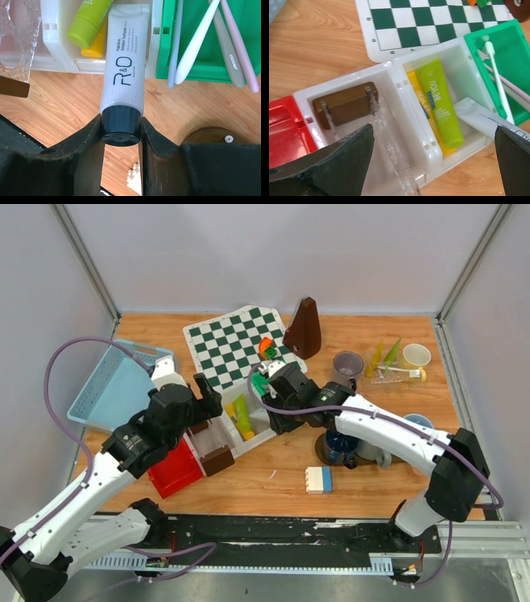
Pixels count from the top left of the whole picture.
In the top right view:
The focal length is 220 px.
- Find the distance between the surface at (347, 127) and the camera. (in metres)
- 0.346 metres
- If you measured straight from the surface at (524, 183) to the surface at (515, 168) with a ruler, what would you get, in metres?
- 0.012 metres
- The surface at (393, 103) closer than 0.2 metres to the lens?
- no
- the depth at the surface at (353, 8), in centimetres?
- 38.6 centimetres
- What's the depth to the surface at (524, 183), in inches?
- 3.6 inches
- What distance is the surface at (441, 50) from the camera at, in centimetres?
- 32.4 centimetres
